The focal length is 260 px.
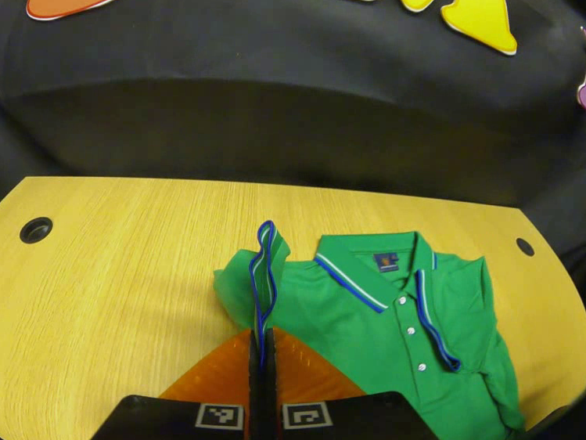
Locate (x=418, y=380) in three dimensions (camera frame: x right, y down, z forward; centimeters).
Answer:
(13.9, 18.1, 18.3)

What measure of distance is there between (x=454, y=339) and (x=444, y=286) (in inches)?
3.44

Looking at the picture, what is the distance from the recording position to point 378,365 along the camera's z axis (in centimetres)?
19.6

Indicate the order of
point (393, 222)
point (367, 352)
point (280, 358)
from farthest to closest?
point (393, 222) → point (367, 352) → point (280, 358)

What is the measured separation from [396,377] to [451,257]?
0.777ft

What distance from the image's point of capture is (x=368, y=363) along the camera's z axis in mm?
197

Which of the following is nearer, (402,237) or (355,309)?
(355,309)

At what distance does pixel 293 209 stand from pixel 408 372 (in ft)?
0.928

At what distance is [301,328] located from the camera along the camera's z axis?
0.213m

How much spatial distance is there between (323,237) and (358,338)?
0.146 meters

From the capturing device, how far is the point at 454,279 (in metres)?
0.305

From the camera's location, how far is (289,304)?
0.767 feet

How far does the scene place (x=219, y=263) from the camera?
10.44 inches

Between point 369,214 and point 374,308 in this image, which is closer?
point 374,308

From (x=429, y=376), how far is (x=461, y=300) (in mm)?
140

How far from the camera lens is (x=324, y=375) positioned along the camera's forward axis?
8.8cm

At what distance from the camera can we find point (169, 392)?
2.55 inches

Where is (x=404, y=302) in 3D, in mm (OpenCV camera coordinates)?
(132, 105, 257)

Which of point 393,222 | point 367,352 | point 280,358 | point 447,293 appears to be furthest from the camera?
point 393,222

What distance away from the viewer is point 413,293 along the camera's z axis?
0.267m

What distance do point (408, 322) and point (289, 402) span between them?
0.724ft

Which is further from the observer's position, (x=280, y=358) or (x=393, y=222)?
(x=393, y=222)

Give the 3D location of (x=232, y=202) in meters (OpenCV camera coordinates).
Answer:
(-0.086, -0.029, 0.350)
